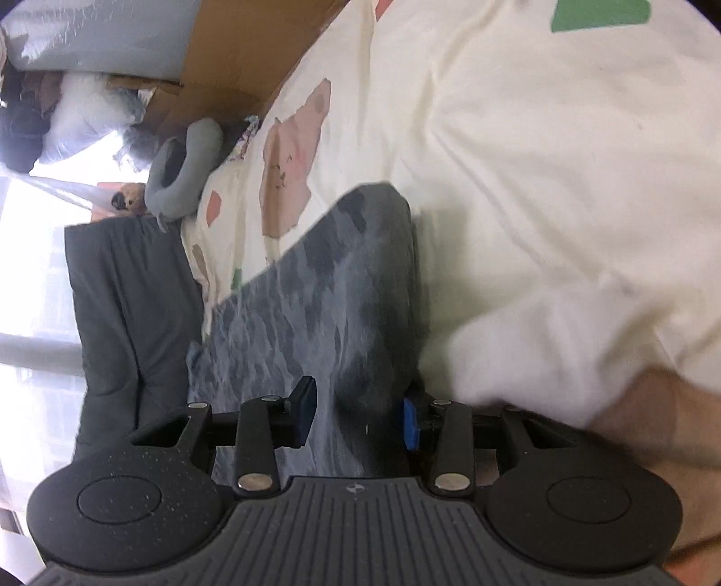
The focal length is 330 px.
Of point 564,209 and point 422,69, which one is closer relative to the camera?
point 564,209

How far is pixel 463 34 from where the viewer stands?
0.119 m

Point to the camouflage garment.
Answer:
[325,307]

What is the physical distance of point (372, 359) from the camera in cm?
12.1

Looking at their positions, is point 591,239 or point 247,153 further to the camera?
point 247,153

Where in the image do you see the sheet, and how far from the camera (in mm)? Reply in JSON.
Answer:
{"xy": [541, 158], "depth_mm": 93}

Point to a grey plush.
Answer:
(185, 180)

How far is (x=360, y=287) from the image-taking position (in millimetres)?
137

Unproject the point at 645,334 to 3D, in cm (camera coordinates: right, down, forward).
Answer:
(7.7, 0.8, 6.5)

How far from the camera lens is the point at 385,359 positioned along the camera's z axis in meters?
0.120

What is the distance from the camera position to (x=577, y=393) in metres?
0.080

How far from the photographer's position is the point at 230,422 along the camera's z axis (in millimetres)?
86

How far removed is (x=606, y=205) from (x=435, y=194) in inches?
3.03

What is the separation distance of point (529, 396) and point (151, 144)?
2.914 ft

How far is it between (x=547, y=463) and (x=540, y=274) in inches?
2.38

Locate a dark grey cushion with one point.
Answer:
(117,293)

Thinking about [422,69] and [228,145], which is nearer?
[422,69]

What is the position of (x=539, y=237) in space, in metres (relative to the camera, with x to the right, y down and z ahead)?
(0.058, -0.022, 0.095)

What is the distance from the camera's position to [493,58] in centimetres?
10.6

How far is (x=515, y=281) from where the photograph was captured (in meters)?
0.103

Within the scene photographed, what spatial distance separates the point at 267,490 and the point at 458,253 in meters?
0.107
